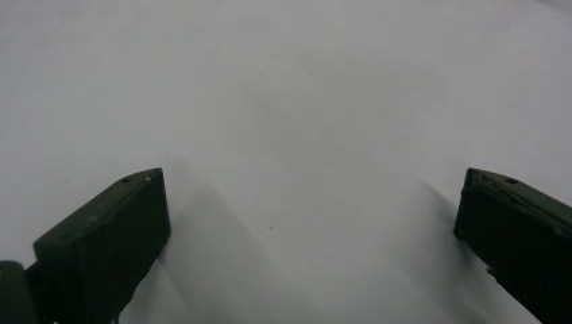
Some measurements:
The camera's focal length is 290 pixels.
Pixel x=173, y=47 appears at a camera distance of 5 in.
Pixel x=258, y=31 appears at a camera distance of 5 in.
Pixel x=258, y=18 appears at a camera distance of 5 in.
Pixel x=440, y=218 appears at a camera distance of 4 in.
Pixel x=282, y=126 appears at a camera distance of 4 in.
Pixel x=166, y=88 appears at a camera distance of 5 in.
